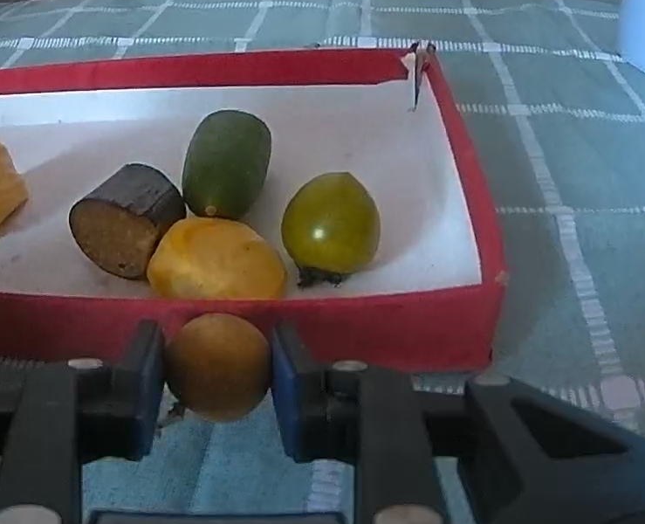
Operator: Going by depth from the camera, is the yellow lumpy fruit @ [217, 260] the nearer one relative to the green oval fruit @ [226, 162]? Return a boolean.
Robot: True
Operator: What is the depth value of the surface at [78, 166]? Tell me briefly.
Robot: Somewhere near 30.2 centimeters.
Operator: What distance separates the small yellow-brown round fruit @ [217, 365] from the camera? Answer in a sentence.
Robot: The depth is 12.3 centimeters.
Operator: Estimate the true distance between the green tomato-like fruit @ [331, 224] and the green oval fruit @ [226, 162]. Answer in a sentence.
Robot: I get 4.9 centimeters.
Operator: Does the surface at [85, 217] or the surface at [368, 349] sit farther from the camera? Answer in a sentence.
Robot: That would be the surface at [85, 217].
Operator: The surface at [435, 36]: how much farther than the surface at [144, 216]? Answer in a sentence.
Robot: My estimate is 24.5 centimeters.
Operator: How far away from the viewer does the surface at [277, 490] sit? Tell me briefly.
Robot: Maybe 17.0 centimeters.
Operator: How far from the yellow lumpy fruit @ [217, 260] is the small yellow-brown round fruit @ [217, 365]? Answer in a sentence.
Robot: The distance is about 8.8 centimeters.
